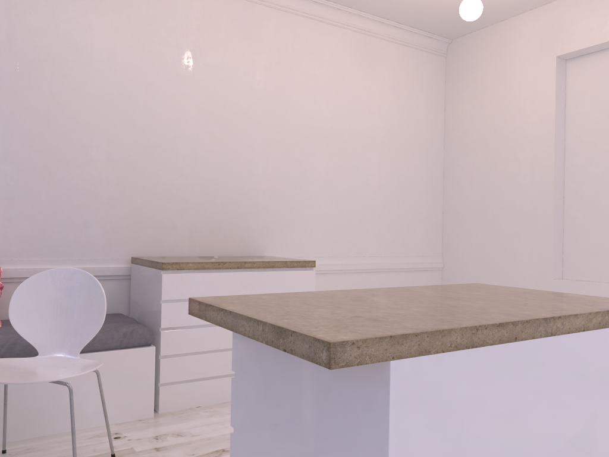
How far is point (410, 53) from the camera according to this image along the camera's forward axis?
4925 millimetres

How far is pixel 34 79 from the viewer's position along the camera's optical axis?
3223 millimetres

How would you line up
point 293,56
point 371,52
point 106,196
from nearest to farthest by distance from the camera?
point 106,196, point 293,56, point 371,52

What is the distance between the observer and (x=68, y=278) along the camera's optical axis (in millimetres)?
2415

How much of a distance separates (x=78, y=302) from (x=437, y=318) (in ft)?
5.97

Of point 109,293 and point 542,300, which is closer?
point 542,300

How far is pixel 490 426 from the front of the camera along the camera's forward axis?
3.57ft

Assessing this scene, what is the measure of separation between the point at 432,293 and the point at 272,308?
617 millimetres

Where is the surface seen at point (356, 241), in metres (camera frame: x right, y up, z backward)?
(0.45, -0.11, -4.59)

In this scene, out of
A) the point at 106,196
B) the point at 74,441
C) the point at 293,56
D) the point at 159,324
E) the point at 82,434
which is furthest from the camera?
the point at 293,56

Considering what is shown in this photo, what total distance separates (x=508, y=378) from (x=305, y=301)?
1.71 feet

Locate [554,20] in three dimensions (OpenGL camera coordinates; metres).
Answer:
(2.01, 1.67, -4.23)

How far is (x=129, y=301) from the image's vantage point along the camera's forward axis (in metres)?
3.54

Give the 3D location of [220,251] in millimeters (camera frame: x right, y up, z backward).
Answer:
(-617, -169, -3897)

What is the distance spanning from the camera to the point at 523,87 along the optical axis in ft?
14.6

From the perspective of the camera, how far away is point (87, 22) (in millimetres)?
3389

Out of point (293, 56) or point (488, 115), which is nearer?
point (293, 56)

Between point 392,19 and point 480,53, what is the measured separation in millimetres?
889

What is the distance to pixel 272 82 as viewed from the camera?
413 centimetres

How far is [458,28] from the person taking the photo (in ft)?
15.9

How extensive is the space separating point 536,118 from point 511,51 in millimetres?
664

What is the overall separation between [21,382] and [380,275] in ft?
10.7

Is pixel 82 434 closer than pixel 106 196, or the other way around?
pixel 82 434
